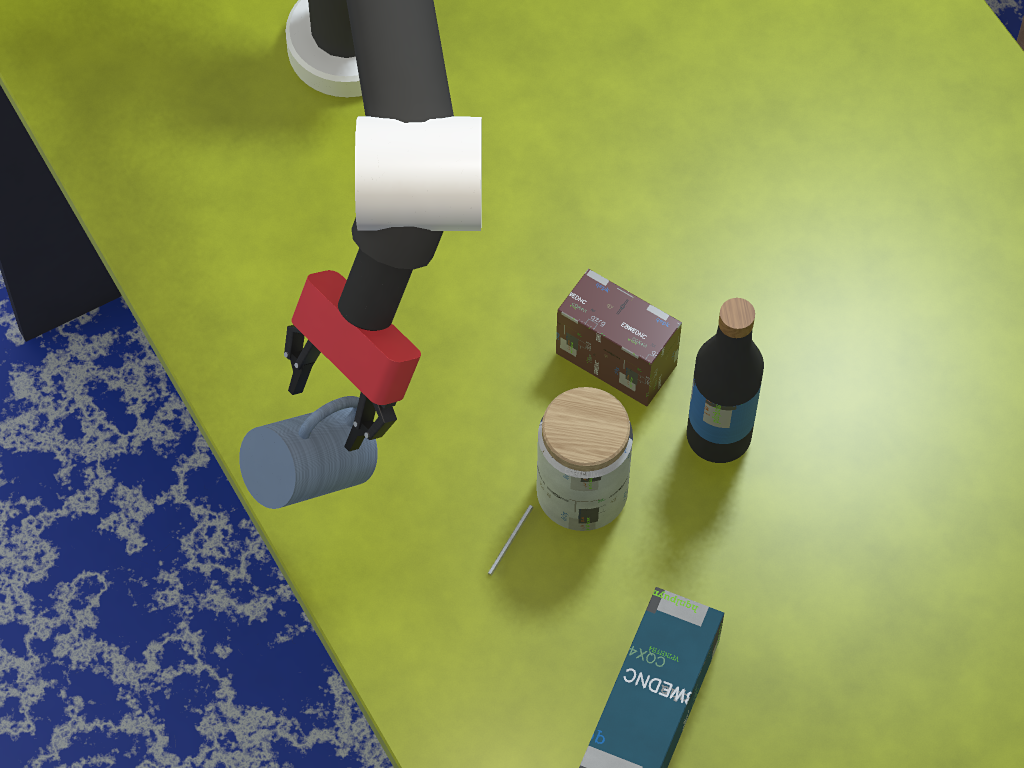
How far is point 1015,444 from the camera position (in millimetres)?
2649

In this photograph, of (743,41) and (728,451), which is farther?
(743,41)

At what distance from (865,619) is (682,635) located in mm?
185

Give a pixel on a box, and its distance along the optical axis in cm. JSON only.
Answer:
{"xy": [617, 337], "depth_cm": 260.1}

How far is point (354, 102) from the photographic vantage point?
9.239 feet

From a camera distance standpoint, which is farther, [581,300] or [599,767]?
[581,300]

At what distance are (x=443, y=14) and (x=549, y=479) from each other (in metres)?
0.564

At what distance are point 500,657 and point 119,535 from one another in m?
1.183

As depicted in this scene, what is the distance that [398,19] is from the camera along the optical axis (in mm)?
2330

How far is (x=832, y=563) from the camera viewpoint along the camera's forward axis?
2.594 metres

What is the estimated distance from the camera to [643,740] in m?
2.447

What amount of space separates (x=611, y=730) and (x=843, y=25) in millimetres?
804

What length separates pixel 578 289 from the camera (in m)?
2.624

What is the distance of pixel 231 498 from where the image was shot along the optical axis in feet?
11.992

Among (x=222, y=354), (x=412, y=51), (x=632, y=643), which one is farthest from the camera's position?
(x=222, y=354)

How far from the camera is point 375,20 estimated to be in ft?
7.655

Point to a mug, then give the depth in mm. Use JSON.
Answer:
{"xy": [305, 456], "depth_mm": 2435}

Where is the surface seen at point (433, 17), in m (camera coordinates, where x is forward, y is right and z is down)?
(2.352, -0.064, -0.298)

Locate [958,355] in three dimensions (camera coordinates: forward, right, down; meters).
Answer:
(2.691, 0.415, -0.027)
